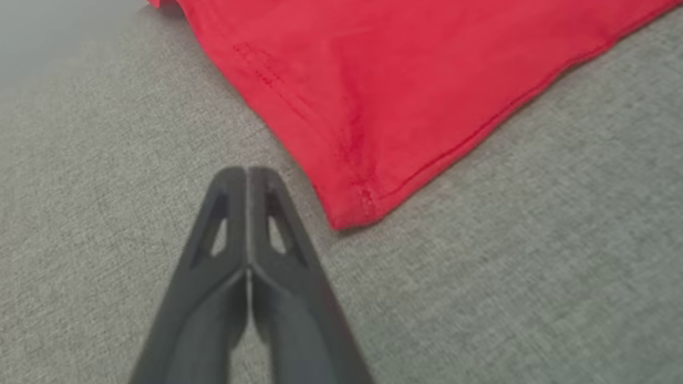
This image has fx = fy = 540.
how far apart the spot at pixel column 399, row 122 and the spot at pixel column 115, row 249
(A) 11 cm
(B) 17 cm
(A)
Depth reading at the spot at pixel column 670, row 61?
(A) 82 cm
(B) 19 cm
(C) 39 cm
(D) 172 cm
(B)
Is it the case that the spot at pixel column 118, row 50 is closer to the camera than the spot at pixel column 399, row 122?
(A) No
(B) Yes
(A)
What's the distance to the spot at pixel column 144, row 190 from the camera position?
(A) 21 cm
(B) 14 cm
(A)
Checking: how far is the spot at pixel column 115, row 249 from my camera right now?
(A) 6 cm
(B) 20 cm
(C) 36 cm
(D) 11 cm
(B)
Does the gap between the lens and the spot at pixel column 424, row 155 exceed 8.2 cm?
(A) Yes
(B) No
(A)
depth from camera for the spot at pixel column 585, row 180
(A) 17 cm
(B) 29 cm
(C) 10 cm
(D) 50 cm
(A)
Q: distance between the spot at pixel column 670, row 61 and the spot at pixel column 144, row 190?
(A) 19 cm
(B) 10 cm
(A)
